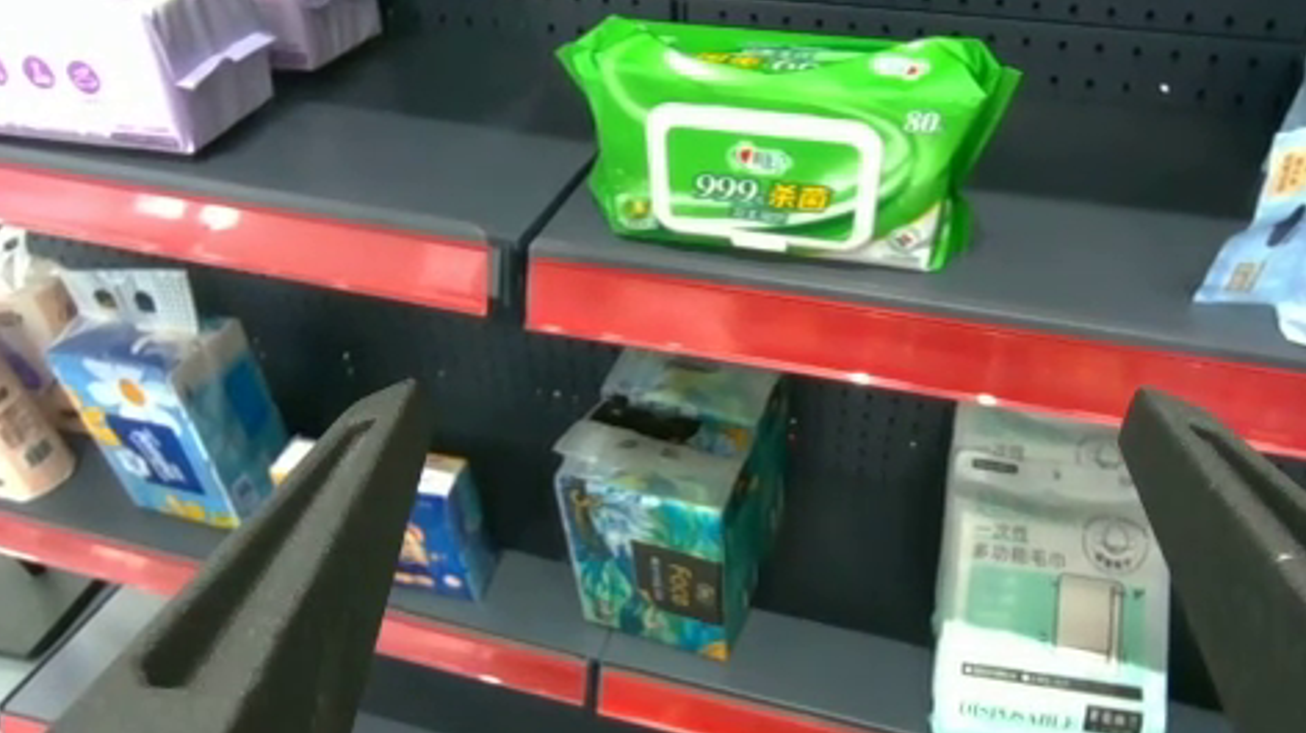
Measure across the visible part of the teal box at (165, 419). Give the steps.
Real size ≈ 15.6 cm
Edge pixels: (105, 455), (256, 367)
Apparent size = √((256 − 105)² + (455 − 367)²) = 175 px
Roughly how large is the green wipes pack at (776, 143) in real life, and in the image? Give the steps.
Real size ≈ 18.6 cm
Edge pixels: (599, 133), (977, 156)
Apparent size = √((977 − 599)² + (156 − 133)²) = 379 px
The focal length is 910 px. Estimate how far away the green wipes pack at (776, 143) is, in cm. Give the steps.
Depth = focal length × real size ÷ apparent size = 910 × 18.6 ÷ 379 = 44.7 cm
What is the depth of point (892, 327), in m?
0.46
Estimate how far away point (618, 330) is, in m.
0.49
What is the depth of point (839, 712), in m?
0.72
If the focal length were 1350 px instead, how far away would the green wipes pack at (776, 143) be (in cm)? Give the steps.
Depth = focal length × real size ÷ apparent size = 1350 × 18.6 ÷ 379 = 66.3 cm
